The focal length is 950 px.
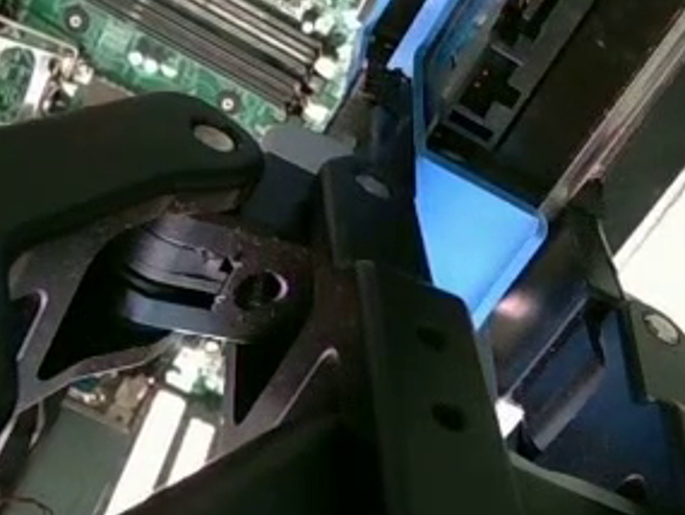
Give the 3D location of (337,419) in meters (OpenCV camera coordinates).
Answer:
(0.000, 0.014, 0.085)

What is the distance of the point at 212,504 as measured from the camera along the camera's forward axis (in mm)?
73

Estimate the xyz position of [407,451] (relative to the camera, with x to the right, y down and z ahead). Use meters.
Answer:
(0.005, 0.015, 0.075)

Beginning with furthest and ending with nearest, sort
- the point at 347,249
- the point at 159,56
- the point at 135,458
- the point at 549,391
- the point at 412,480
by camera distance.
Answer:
1. the point at 135,458
2. the point at 159,56
3. the point at 549,391
4. the point at 347,249
5. the point at 412,480

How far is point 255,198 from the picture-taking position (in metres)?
0.112

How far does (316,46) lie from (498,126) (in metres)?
0.289

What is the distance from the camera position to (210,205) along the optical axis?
0.105m

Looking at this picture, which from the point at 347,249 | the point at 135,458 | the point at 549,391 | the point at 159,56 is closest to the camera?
the point at 347,249

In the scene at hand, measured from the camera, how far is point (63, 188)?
0.090m

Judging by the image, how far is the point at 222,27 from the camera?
41.4 cm

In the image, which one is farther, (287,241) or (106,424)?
(106,424)

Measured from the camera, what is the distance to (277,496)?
75 millimetres

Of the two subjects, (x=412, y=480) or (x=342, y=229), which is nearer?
(x=412, y=480)

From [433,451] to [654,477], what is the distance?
0.103 feet

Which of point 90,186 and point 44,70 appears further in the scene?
point 44,70

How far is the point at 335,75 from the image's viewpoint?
420 millimetres

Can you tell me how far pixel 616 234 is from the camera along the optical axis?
0.273 meters

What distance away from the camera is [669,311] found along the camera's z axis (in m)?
0.484

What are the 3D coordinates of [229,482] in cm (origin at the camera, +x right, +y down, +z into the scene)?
(-0.9, 1.7, 7.5)

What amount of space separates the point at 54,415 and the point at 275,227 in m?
0.387

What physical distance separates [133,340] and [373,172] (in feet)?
0.117

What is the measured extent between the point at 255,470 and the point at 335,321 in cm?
2.1
